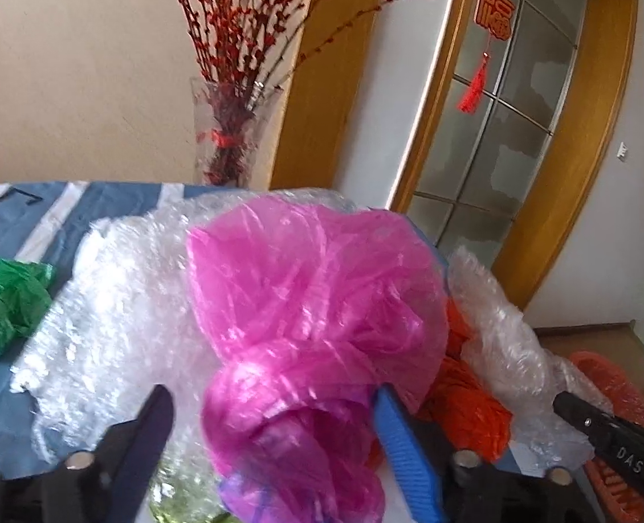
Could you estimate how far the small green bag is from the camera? It's 16.2 cm away.
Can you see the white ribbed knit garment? no
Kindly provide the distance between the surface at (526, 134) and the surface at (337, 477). It's about 175.2 cm.
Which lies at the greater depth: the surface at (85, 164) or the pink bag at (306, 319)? the surface at (85, 164)
